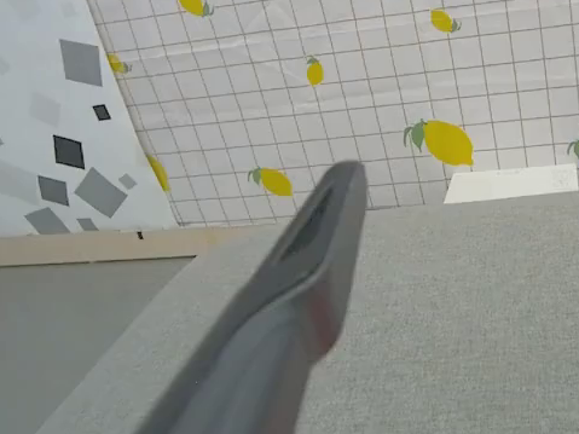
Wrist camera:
Where along the depth axis is the point at <461, 253>, counting from the camera?
a) 9.8 inches
b) 5.8 inches
c) 16.5 inches
d) 27.8 inches
Answer: c)
Where along the depth axis is the point at <233, 42>, counting from the camera?
a) 29.1 inches
b) 41.4 inches
Answer: b)
Where along the depth axis is the point at <283, 192>, counting from the camera?
a) 93.3 inches
b) 46.6 inches
Answer: b)
Where along the depth axis is the point at <509, 45>, counting from the camera?
a) 34.3 inches
b) 69.3 inches
Answer: a)
Where along the depth axis is the point at <463, 323>, counting from the camera?
a) 13.9 inches
b) 22.3 inches
Answer: a)
